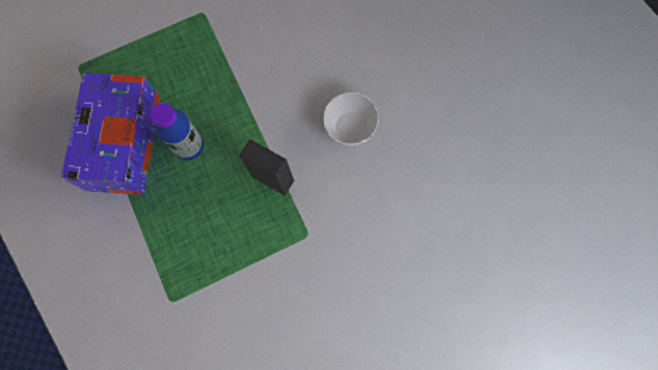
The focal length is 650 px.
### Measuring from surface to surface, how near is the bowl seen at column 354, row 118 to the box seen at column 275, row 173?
7.8 cm.

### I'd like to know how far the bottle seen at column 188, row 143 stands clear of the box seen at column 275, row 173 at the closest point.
8.8 cm.

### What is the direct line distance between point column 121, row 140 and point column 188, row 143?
9.0 cm.

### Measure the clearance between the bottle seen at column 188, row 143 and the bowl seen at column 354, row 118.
18.4 cm.

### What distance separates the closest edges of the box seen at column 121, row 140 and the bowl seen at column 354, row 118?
25.7 cm.

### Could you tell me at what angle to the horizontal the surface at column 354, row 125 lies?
0°.

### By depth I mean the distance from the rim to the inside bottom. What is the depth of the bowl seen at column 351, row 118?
4.1 cm.

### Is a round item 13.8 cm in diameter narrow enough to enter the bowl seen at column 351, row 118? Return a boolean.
False

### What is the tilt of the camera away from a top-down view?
14°.

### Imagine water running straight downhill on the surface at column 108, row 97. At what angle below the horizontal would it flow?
0°.

